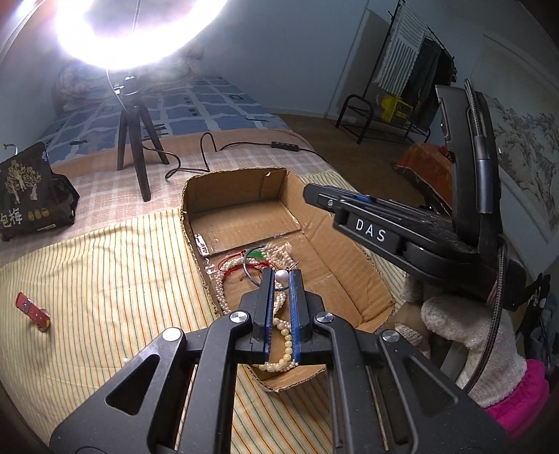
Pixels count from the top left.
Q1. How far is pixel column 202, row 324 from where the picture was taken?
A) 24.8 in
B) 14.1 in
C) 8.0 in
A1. C)

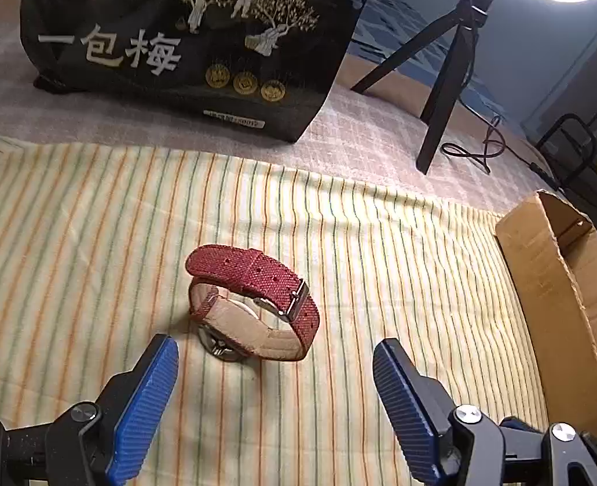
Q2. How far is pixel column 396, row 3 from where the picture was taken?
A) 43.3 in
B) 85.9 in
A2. A)

